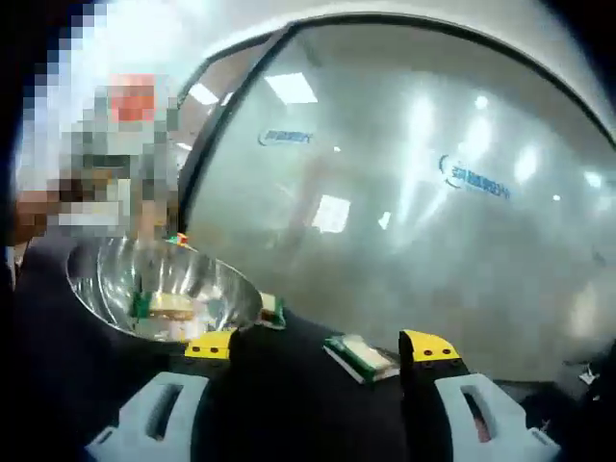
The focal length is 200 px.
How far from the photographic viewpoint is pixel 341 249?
551 mm

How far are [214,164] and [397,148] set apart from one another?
0.75 metres

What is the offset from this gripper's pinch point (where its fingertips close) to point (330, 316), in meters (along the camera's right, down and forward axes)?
(0.026, 0.170, 0.414)

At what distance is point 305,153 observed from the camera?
0.62 meters

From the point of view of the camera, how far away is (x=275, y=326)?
40.9 cm

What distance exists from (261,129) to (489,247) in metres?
0.88

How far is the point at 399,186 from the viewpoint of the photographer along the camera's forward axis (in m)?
0.51

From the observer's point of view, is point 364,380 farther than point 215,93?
No

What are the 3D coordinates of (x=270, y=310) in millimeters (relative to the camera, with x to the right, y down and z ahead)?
(-104, 166, 428)

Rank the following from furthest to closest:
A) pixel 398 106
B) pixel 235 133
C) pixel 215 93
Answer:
1. pixel 215 93
2. pixel 235 133
3. pixel 398 106

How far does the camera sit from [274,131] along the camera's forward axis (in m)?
0.68

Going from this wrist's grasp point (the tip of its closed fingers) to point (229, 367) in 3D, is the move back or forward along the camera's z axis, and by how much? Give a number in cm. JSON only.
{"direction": "back", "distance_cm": 6.4}

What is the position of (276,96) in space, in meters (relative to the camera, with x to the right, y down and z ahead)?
(-0.174, -0.597, 0.712)

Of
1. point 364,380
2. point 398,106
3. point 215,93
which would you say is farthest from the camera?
point 215,93

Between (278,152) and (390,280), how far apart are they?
54.6 centimetres

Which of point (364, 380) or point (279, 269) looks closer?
point (364, 380)

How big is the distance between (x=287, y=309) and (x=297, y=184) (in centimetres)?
38.3

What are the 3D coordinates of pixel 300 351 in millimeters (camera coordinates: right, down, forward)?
(-33, 228, 355)

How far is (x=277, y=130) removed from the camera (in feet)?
2.22

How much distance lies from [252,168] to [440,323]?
0.79 m

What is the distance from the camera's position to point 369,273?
51.9 centimetres

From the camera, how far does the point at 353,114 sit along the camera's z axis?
0.58m

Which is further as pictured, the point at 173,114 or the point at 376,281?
the point at 173,114

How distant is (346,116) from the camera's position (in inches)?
23.14

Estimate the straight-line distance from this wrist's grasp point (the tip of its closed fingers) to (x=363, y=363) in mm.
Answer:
261

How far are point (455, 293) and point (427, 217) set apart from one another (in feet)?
0.72

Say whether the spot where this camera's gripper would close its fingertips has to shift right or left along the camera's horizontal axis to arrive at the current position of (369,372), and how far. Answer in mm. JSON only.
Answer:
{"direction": "right", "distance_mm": 78}
